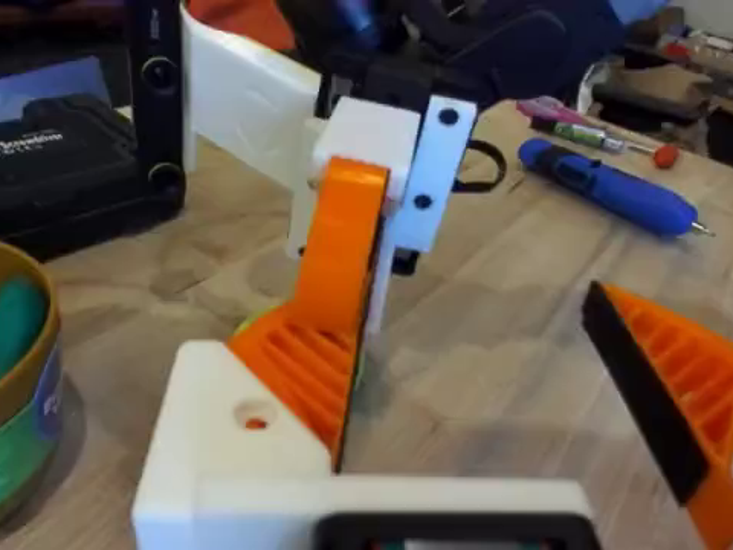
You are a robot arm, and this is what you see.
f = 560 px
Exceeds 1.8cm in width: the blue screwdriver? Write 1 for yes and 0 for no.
1
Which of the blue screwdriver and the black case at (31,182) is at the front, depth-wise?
the black case
